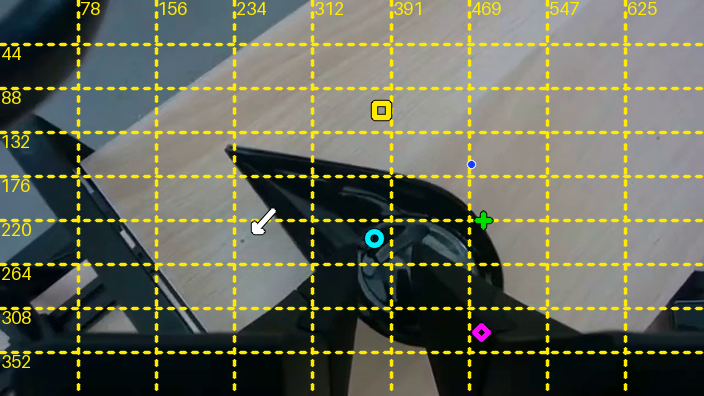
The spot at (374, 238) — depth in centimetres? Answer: 11.2
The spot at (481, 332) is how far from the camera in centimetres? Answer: 6.1
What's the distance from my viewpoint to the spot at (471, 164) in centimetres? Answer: 14.6
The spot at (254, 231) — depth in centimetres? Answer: 13.6
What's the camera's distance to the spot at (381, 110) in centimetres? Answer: 15.1
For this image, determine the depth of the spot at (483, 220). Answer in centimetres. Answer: 14.0
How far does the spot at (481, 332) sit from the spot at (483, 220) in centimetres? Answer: 8.6
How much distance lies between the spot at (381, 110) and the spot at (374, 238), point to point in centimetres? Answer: 6.4
